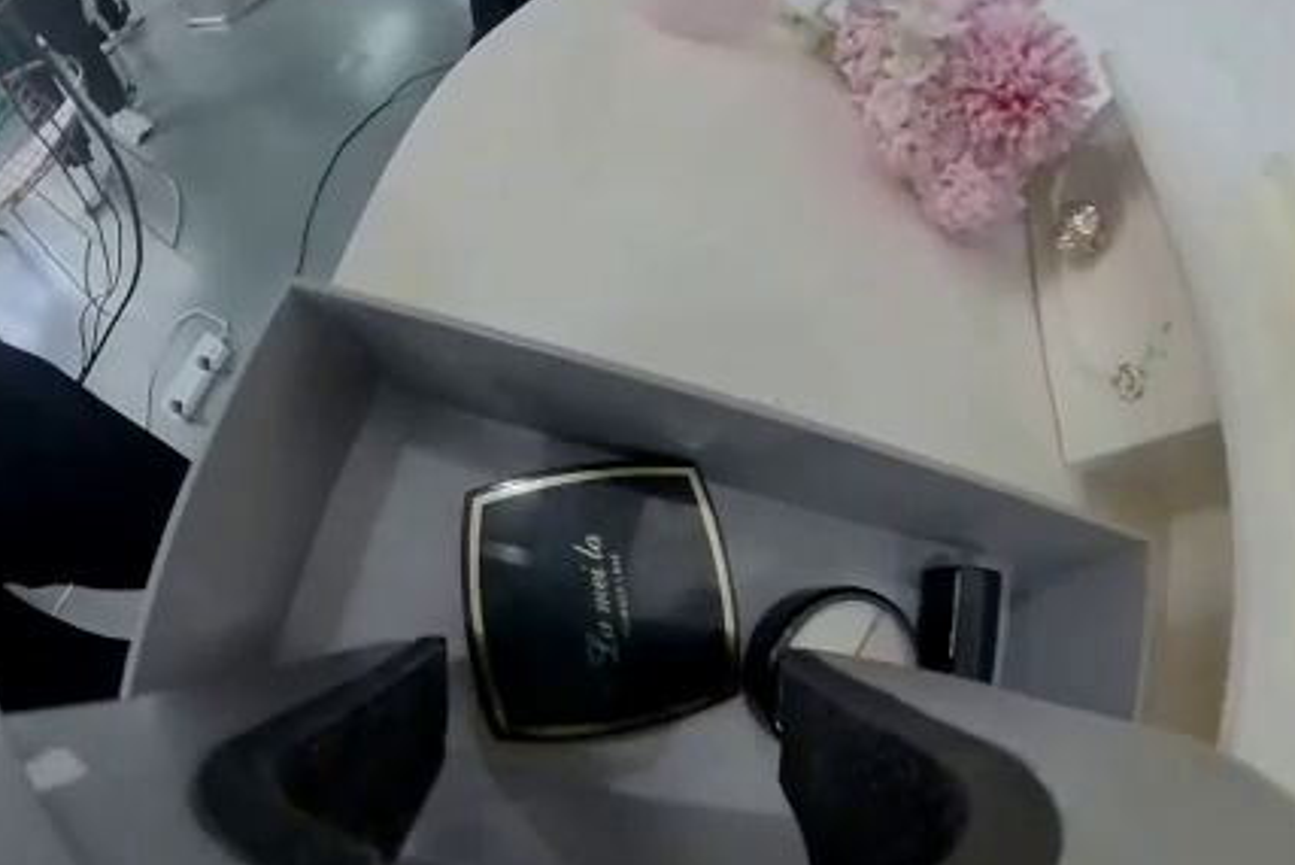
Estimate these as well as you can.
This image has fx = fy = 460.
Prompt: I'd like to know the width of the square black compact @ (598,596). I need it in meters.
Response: 0.065 meters

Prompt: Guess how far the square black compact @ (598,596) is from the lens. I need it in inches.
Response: 4.1 inches

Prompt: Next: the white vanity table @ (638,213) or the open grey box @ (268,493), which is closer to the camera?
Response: The open grey box

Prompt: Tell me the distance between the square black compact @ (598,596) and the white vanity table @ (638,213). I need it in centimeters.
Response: 13.4 centimeters

